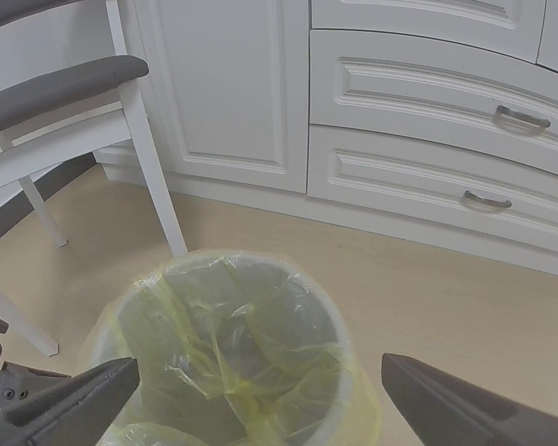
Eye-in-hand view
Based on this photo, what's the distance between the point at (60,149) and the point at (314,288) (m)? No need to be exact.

0.33 metres

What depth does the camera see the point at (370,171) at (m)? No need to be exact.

0.56 metres

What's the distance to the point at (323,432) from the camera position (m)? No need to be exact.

0.15 metres

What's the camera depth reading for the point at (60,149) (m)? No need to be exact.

0.25 metres

